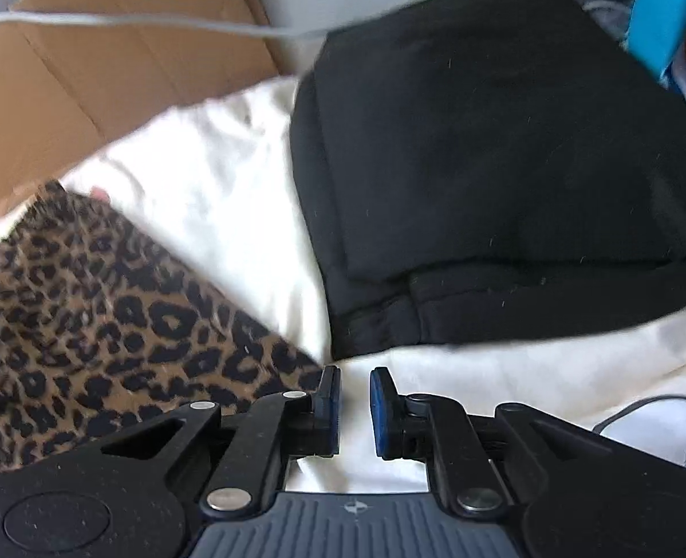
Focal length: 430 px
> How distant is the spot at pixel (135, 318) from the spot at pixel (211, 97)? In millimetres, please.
roughly 256 mm
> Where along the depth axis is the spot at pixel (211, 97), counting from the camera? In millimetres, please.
roughly 390 mm
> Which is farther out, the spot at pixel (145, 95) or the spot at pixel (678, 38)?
the spot at pixel (145, 95)
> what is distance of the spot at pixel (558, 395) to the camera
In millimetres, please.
roughly 170 mm
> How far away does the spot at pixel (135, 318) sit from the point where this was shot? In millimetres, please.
roughly 242 mm
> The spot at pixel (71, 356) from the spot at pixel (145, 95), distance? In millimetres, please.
roughly 279 mm
